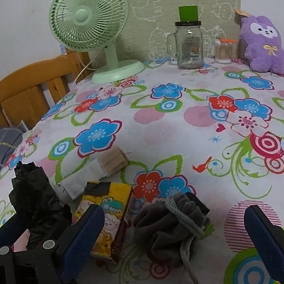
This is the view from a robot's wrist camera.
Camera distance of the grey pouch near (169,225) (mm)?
121
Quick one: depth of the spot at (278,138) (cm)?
20
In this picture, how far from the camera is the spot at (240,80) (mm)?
364
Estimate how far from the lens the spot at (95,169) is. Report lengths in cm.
21
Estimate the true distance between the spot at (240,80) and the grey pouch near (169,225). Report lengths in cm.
38
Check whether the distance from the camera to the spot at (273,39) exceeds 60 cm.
No
